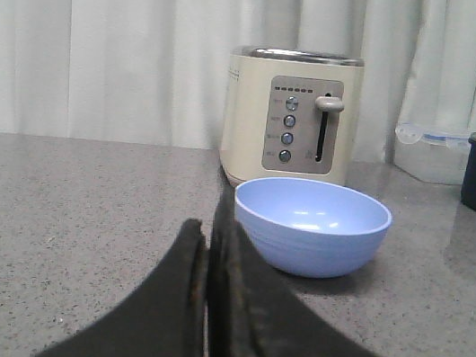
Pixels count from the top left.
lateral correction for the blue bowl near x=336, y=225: Right: 12 centimetres
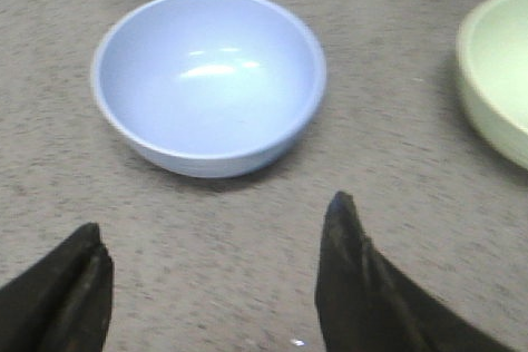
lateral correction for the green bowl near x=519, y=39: Right: 19 centimetres
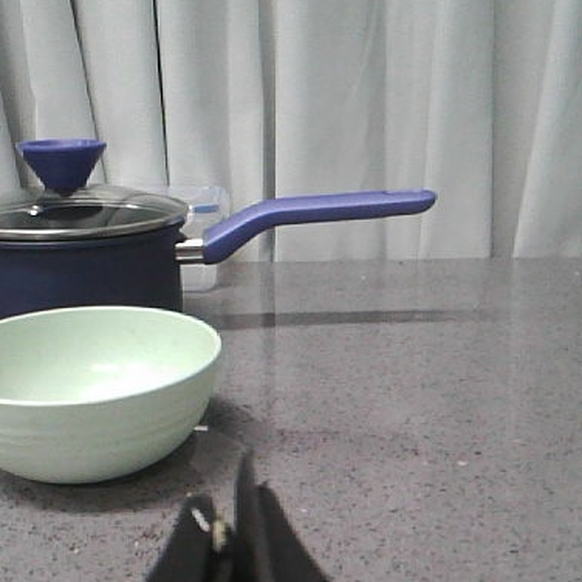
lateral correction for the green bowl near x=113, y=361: Left: 6 centimetres
